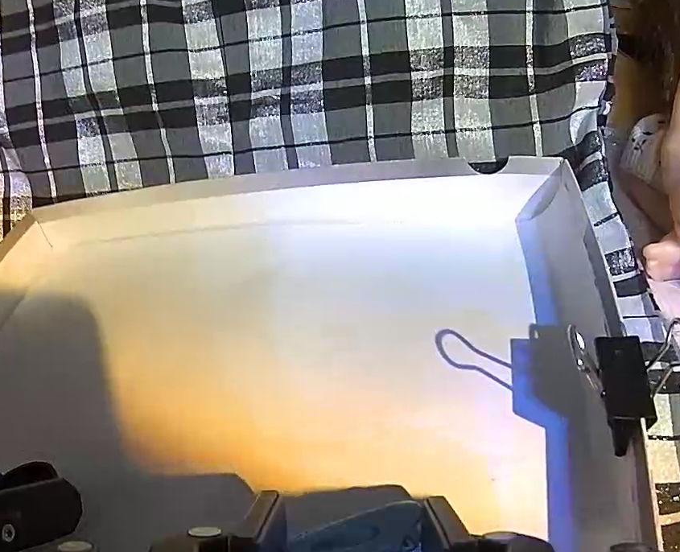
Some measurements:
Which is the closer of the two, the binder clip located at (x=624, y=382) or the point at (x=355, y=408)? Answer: binder clip located at (x=624, y=382)
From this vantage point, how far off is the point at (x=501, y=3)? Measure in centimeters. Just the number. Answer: 27
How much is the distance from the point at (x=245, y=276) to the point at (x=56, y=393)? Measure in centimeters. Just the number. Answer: 10
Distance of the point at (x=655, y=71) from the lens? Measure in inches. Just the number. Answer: 11
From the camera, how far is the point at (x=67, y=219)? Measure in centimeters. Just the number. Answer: 33
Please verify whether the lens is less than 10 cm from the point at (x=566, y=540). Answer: No
